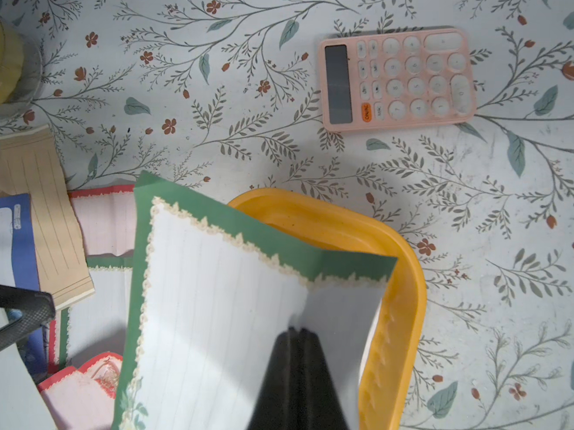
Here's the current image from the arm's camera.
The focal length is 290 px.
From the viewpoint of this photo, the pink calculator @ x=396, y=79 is 27.6 centimetres away.
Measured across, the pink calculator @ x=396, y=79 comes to 8.5 centimetres.
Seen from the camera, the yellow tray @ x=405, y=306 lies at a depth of 21.8 centimetres.
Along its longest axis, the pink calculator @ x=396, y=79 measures 14.1 centimetres.
